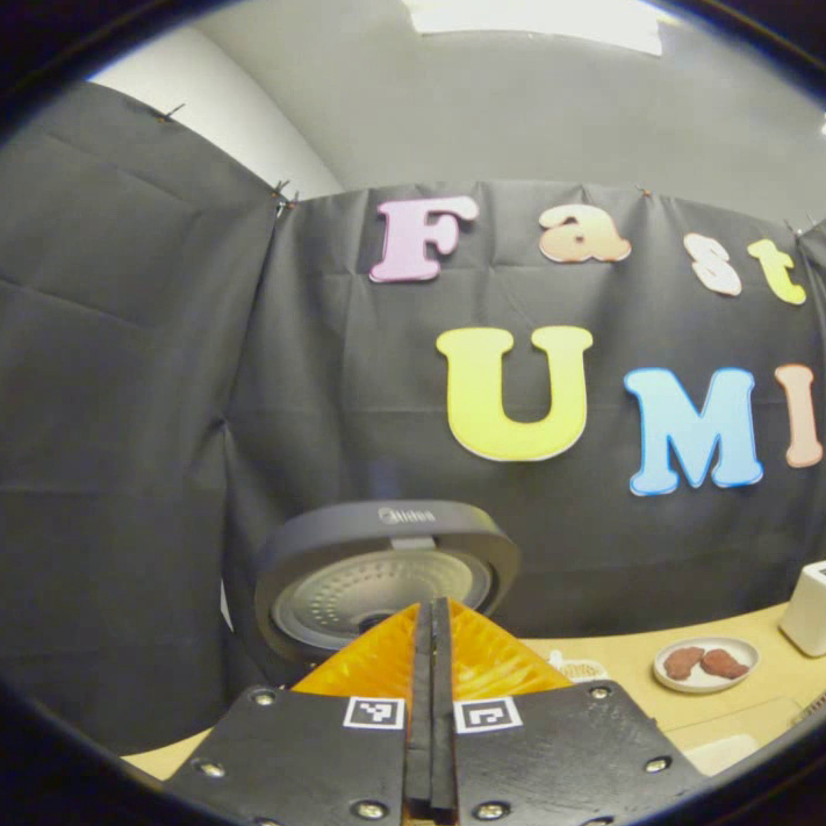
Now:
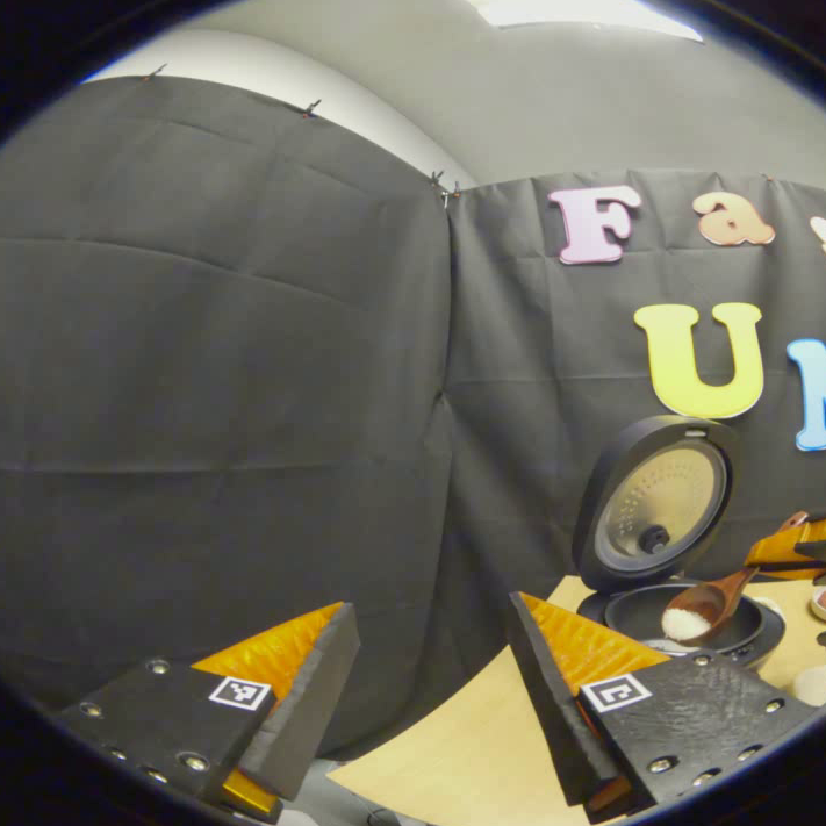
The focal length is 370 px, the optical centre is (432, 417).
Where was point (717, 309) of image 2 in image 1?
[538, 334]
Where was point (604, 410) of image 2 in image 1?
[388, 448]
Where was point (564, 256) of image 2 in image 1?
[374, 273]
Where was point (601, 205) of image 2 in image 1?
[431, 217]
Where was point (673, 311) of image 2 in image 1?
[483, 336]
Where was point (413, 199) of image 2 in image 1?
[240, 210]
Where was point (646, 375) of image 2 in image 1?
[442, 410]
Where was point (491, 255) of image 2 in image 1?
[301, 271]
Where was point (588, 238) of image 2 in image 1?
[406, 254]
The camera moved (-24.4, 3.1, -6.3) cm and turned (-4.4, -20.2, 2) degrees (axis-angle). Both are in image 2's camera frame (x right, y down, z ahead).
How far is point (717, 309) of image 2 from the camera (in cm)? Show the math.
Same point in image 1: (538, 334)
Lens distortion: too large to triangulate
Estimated depth ≈ 73.0 cm
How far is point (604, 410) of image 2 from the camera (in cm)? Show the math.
Same point in image 1: (388, 448)
Lens distortion: too large to triangulate
Estimated depth ≈ 87.7 cm
